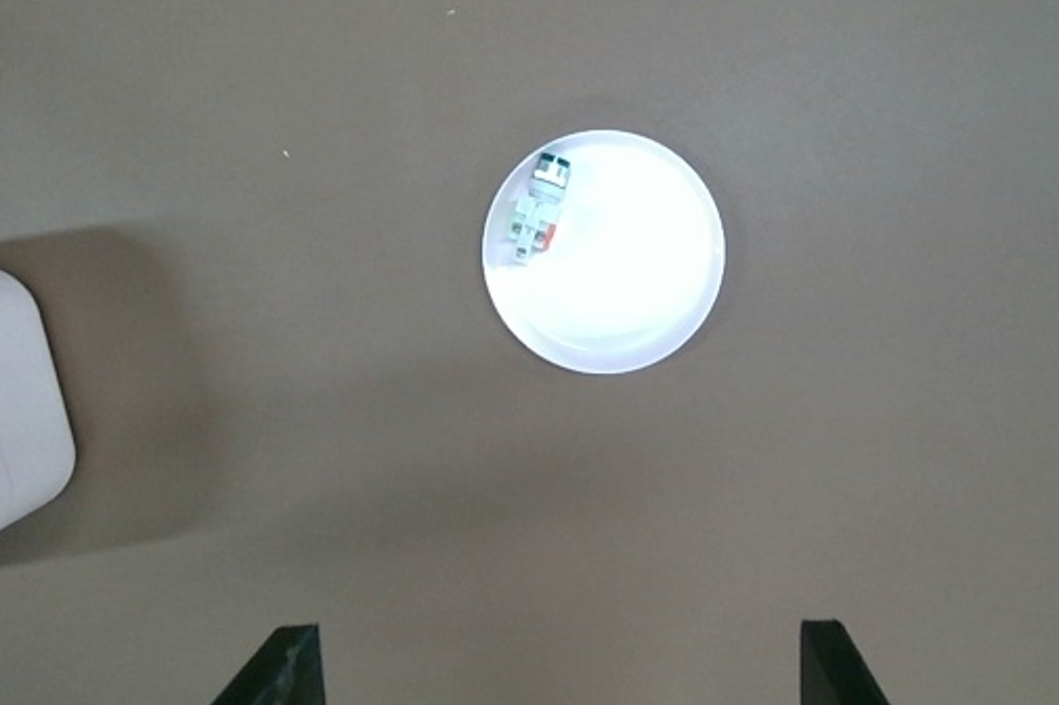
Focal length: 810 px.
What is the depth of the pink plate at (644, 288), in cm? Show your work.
Physical span ≈ 18.5 cm
Edges: (603, 131), (603, 374)
Span in the image = 374 - 131 = 243 px
Distance from the camera = focal length * physical span / span in the image = 810 * 18.5 / 243 = 61.7 cm
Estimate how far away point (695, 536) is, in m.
0.664
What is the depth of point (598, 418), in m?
0.651
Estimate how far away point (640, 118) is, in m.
0.620
